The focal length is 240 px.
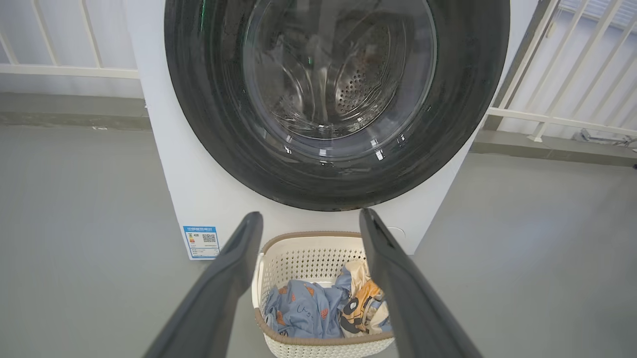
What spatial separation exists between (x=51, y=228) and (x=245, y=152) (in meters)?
0.616

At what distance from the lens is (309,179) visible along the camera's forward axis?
1.423 ft

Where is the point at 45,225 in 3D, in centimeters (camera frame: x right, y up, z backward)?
(-70.3, -12.9, -59.6)

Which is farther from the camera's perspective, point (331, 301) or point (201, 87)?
point (331, 301)

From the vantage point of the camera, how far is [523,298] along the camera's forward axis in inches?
23.46

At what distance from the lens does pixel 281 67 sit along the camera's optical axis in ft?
1.260

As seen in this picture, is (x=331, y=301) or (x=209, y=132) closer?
(x=209, y=132)

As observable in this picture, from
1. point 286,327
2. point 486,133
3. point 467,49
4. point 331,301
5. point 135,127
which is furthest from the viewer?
point 486,133

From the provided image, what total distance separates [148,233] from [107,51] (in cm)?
87.8

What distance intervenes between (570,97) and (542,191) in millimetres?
676

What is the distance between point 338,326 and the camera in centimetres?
46.6

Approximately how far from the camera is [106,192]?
28.59 inches

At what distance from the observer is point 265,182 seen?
424 mm

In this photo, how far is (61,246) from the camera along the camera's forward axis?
0.553 meters

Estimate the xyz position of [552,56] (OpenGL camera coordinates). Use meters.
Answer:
(1.200, 0.610, -1.193)

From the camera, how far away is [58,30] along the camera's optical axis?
909mm

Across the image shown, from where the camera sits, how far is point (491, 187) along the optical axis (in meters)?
1.049

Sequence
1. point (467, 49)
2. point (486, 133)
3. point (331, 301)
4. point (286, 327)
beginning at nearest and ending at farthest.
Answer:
point (467, 49) < point (286, 327) < point (331, 301) < point (486, 133)

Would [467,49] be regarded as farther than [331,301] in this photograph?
No

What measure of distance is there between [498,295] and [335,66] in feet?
2.173

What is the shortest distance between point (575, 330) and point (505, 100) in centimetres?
120.6

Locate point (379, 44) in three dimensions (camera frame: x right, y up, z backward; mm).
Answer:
(94, 201, -374)

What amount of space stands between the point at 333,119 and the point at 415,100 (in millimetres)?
143
